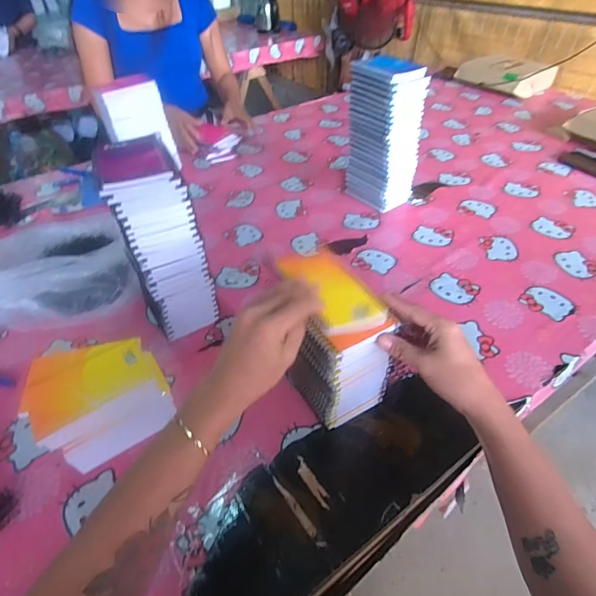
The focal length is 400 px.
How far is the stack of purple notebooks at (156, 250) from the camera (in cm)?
60.6
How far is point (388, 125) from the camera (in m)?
0.840
